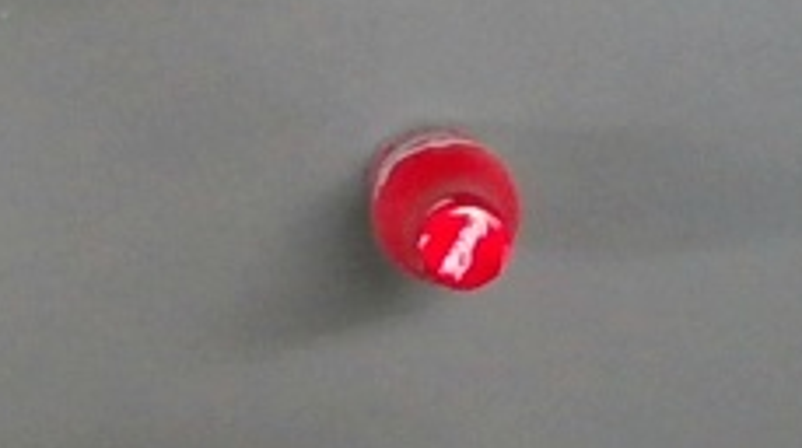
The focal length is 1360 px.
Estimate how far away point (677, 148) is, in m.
0.59
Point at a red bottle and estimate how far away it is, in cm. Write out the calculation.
Location: (443, 197)
Endpoints: (372, 210), (520, 210)
Size in the image = 520 - 372 = 148 px
Physical size ≈ 5.5 cm
Depth = focal length · physical size / size in the image = 1360 · 5.5 / 148 = 50.5 cm
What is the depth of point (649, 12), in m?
0.58
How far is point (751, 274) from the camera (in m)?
0.59
